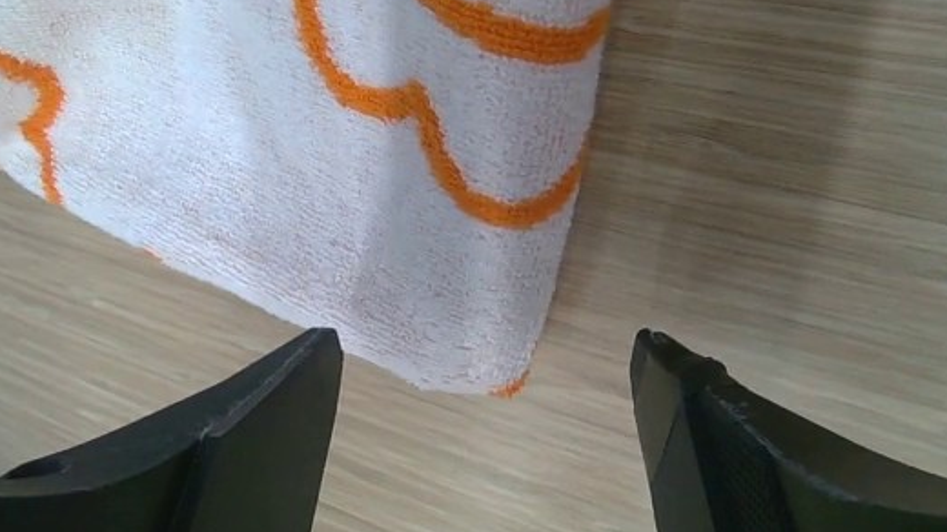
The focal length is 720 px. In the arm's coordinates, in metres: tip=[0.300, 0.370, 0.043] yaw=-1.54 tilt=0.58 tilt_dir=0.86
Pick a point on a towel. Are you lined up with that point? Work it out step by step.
Towel: at (294, 53)
Where the gripper would land: (502, 325)
Error right in the picture ≈ -0.047 m
Error up in the picture ≈ 0.054 m
Picture right, in the arm's axes = (cos(yaw), sin(yaw)) = (cos(-1.54), sin(-1.54)) = (0.031, -1.000)
Picture up, in the arm's axes = (-sin(yaw), cos(yaw)) = (1.000, 0.031)
Move = error right × picture right + error up × picture up = -0.047 × (0.031, -1.000) + 0.054 × (1.000, 0.031) = (0.053, 0.049) m
Goal = tip + move = (0.300, 0.370) + (0.053, 0.049) = (0.353, 0.419) m
Distance to move = √(0.053² + 0.049²) = 0.072 m
Lined up (within 0.02 m)? 0.072 ≥ 0.02, so no
